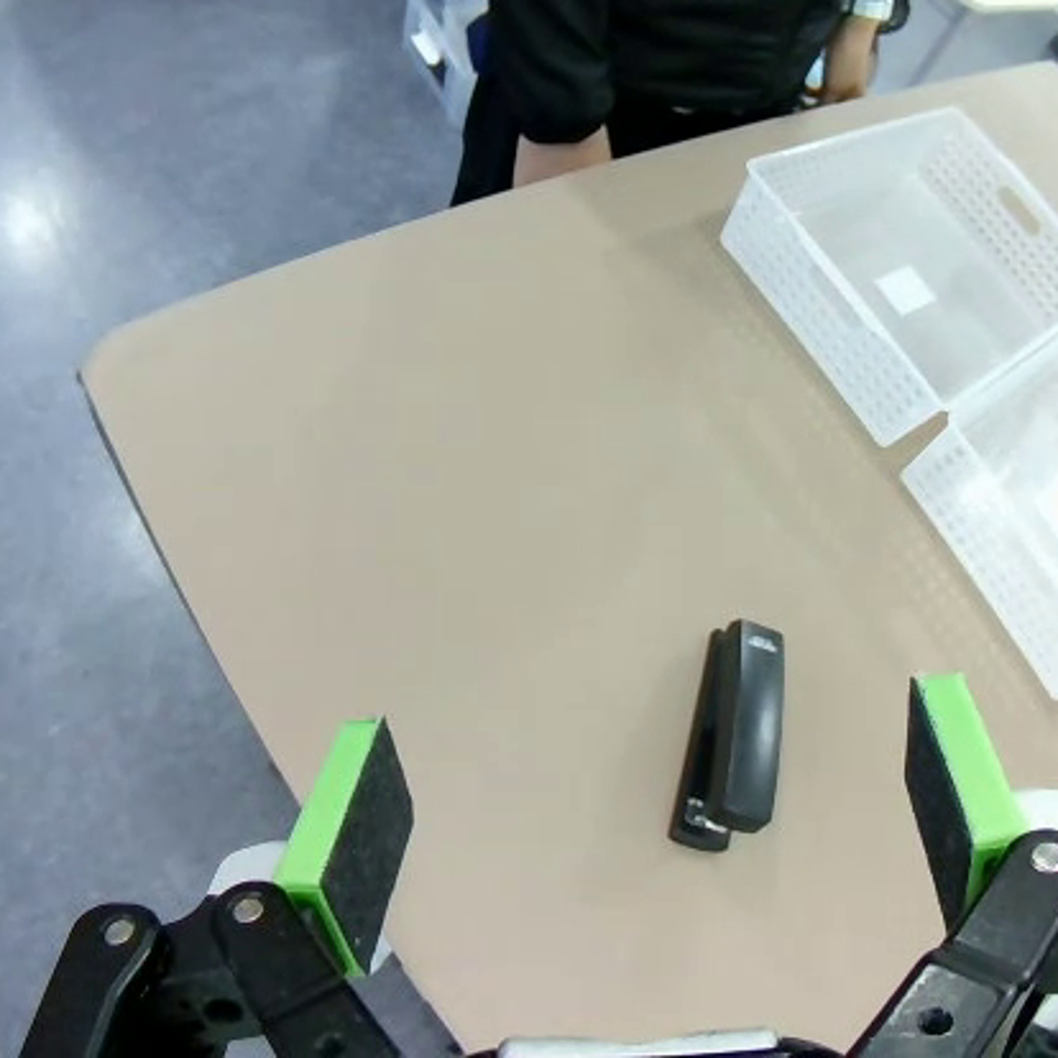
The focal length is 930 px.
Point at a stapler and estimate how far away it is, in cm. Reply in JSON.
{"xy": [734, 732], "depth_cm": 43.4}
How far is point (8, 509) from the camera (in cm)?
124.0
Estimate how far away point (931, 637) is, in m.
0.554
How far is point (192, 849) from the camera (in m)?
1.108
